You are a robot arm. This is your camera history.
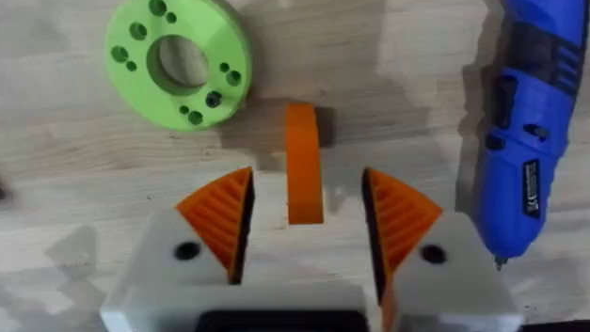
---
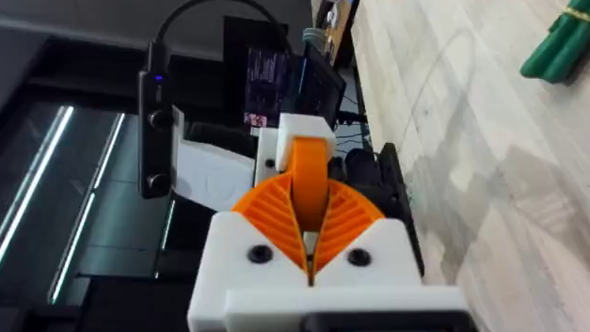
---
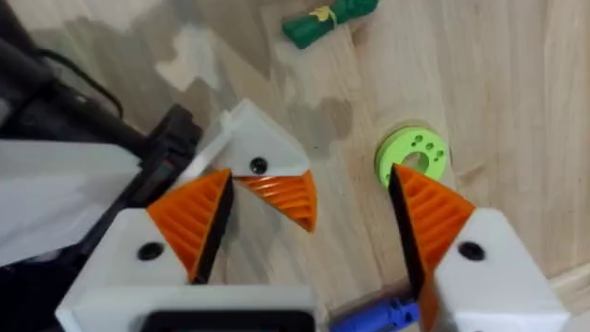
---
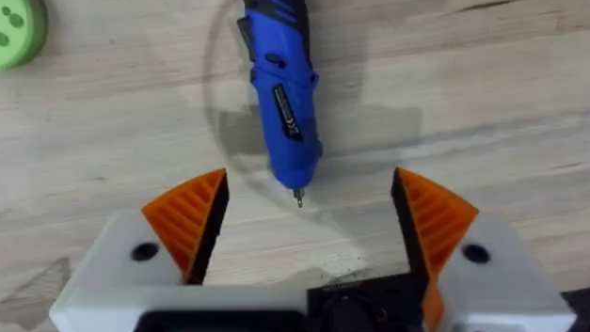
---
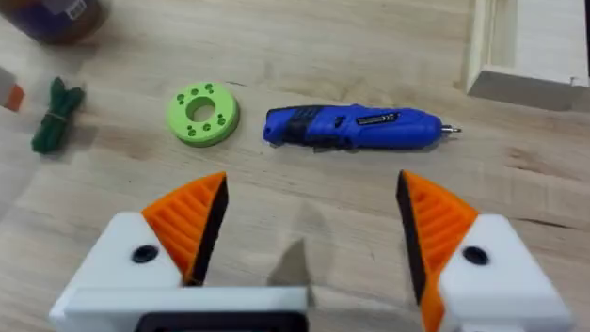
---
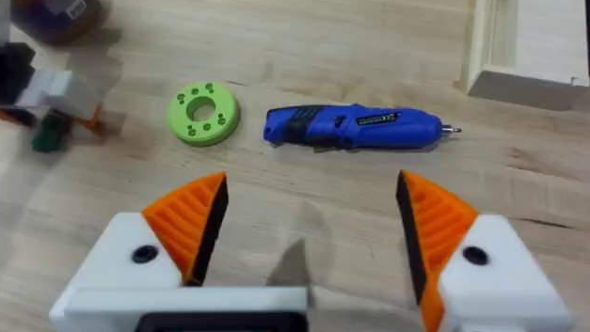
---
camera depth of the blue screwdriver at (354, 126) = 38 centimetres
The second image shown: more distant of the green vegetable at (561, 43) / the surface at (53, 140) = the surface at (53, 140)
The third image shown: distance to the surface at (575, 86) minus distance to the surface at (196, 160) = 26 centimetres
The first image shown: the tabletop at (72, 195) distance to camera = 28 centimetres
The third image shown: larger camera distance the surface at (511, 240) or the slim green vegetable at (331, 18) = the slim green vegetable at (331, 18)
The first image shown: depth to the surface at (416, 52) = 23 centimetres
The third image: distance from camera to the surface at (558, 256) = 56 centimetres
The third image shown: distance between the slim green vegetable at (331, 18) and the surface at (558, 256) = 54 centimetres
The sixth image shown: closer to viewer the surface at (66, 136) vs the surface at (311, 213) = the surface at (311, 213)
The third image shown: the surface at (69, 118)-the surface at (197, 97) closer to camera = the surface at (69, 118)
